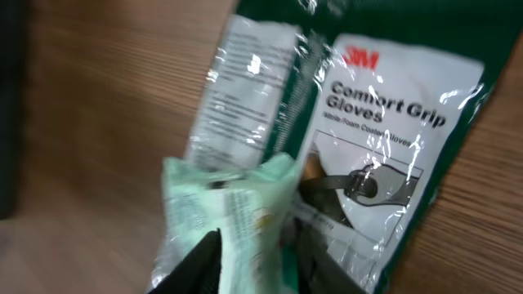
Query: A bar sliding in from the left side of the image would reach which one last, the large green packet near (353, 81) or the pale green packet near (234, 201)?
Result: the large green packet
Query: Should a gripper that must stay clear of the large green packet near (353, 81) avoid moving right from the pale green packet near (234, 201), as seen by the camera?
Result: yes
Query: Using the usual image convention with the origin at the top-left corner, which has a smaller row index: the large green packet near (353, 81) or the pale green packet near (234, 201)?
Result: the large green packet
